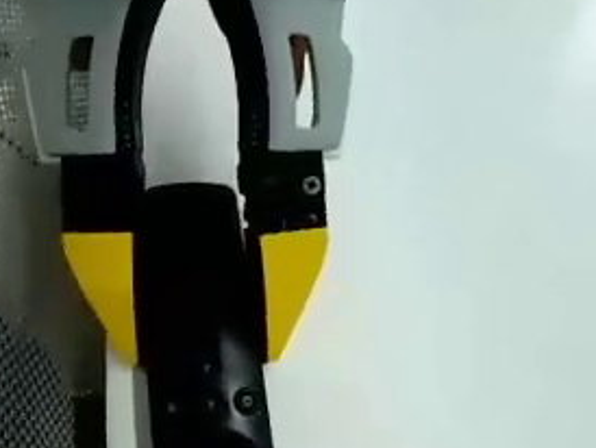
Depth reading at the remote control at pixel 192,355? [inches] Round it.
5 inches
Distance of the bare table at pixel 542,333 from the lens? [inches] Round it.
7 inches
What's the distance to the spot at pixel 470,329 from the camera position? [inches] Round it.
7 inches
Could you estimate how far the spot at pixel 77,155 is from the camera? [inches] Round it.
4 inches
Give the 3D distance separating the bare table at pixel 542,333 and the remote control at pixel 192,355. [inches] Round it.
6 inches
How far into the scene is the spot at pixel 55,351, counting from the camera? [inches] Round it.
6 inches
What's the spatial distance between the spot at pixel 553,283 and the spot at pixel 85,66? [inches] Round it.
9 inches
